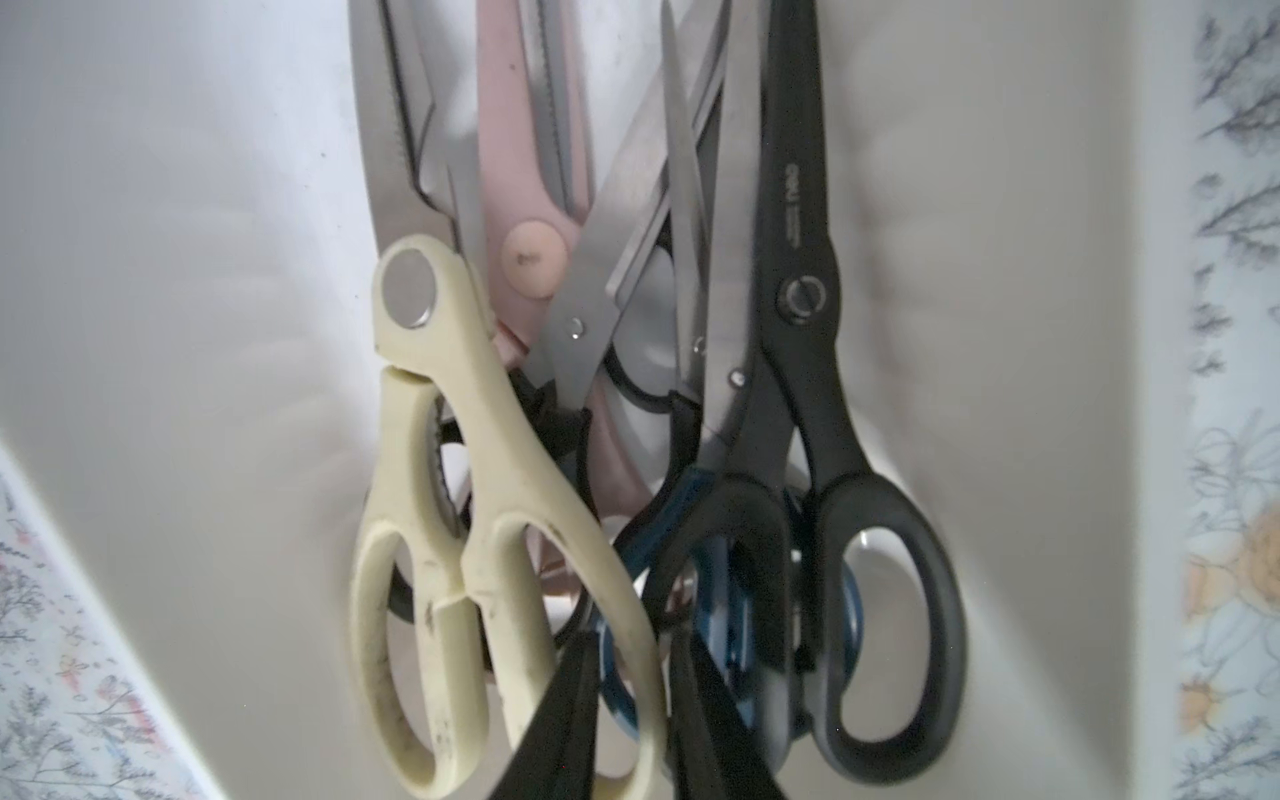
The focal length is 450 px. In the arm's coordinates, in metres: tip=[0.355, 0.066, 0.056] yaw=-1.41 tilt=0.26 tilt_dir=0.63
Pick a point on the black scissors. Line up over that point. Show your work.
Black scissors: at (793, 393)
Going straight down, the gripper lands at: (636, 655)
Offset right in the picture: about 0.032 m
Offset up in the picture: about 0.051 m
Picture right, in the arm's axes = (cos(yaw), sin(yaw)) = (cos(-1.41), sin(-1.41)) = (0.160, -0.987)
Picture up, in the arm's axes = (-sin(yaw), cos(yaw)) = (0.987, 0.160)
Move = offset right * picture right + offset up * picture up = 0.032 * (0.160, -0.987) + 0.051 * (0.987, 0.160) = (0.055, -0.023) m
Goal = tip + move = (0.355, 0.066) + (0.055, -0.023) = (0.410, 0.043) m
Distance to move = sqrt(0.055^2 + (-0.023)^2) = 0.060 m
Lined up before the move (within 0.02 m)? 0.060 >= 0.02, so no
